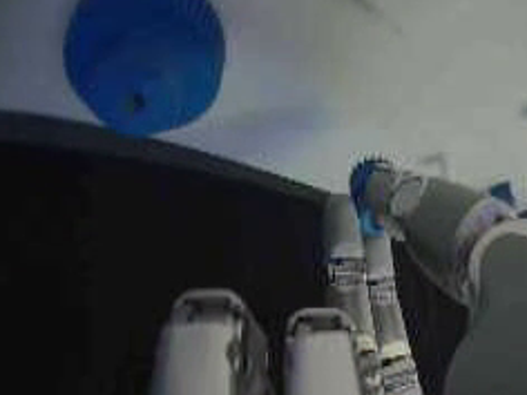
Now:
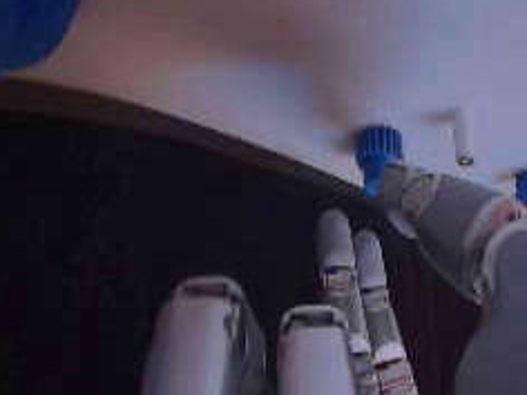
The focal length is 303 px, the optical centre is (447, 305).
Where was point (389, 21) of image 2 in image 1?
[394, 111]
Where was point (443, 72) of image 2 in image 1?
[428, 134]
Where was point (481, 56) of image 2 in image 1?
[450, 123]
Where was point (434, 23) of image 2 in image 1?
[420, 110]
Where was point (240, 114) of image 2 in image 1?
[295, 165]
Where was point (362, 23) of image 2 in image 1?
[378, 114]
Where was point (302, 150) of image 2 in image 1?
[334, 186]
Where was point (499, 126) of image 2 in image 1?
[469, 159]
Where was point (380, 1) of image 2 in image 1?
[388, 102]
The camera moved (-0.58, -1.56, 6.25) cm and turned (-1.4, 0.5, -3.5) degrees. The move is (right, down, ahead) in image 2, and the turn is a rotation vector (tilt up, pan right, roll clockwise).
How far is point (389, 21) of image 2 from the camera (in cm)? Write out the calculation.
Match in image 1: (394, 111)
Lens distortion: too large to triangulate
Depth by eye ≈ 7.2 cm
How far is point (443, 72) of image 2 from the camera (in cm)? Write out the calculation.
Match in image 1: (428, 134)
Lens distortion: too large to triangulate
Depth by eye ≈ 9.4 cm
